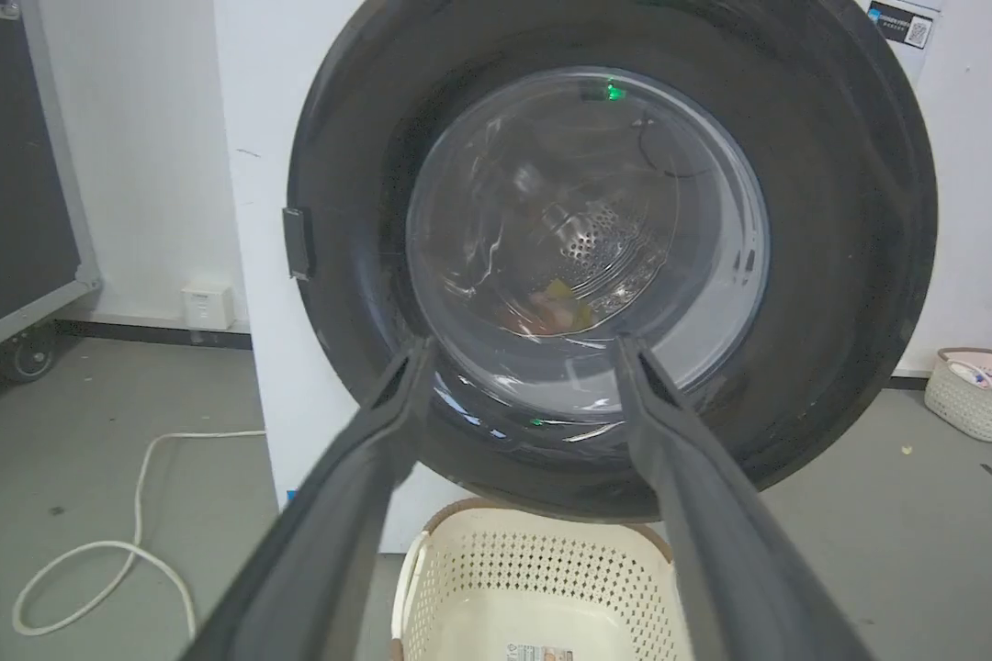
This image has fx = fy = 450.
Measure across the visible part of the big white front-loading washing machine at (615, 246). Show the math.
Actual size ≈ 58.1 cm
Opposite edges: (247, 282), (935, 215)
Size in pixels = √((935 - 247)² + (282 - 215)²) = 691 px
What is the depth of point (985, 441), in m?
1.063
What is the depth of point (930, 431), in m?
1.077
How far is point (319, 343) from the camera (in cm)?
46.4
